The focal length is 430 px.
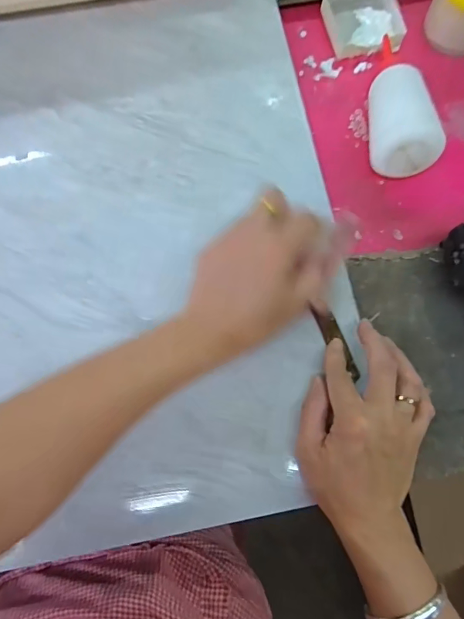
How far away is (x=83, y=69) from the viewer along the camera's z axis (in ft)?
1.527

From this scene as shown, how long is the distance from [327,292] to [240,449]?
6.14 inches

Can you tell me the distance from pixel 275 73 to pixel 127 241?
23.4 cm

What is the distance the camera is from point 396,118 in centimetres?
40.8

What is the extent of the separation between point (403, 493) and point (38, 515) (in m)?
0.267

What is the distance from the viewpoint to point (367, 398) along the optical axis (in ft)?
1.103

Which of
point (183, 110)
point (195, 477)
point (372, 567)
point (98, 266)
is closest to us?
point (372, 567)

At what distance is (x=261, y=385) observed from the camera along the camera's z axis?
1.255 feet

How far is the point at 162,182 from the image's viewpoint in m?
0.430

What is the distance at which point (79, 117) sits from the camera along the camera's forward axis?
453 mm

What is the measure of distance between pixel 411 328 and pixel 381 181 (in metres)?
0.154

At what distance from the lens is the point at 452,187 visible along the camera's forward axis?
0.448 m

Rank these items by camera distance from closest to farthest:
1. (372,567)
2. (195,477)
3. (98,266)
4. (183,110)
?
1. (372,567)
2. (195,477)
3. (98,266)
4. (183,110)

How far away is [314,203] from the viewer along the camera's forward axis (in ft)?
1.383

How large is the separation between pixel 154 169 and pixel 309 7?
264 mm

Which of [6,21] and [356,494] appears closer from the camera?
[356,494]

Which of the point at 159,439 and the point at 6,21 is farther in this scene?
the point at 6,21

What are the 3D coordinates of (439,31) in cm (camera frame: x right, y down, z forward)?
(22.1, -29.4, 47.5)

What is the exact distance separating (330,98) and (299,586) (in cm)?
82.9

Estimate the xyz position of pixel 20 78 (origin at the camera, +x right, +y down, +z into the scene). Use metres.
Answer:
(-0.218, -0.237, 0.461)

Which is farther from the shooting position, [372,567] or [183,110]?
[183,110]

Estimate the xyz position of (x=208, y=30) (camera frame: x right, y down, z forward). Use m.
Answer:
(-0.025, -0.296, 0.478)

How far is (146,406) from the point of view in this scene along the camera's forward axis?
0.290m
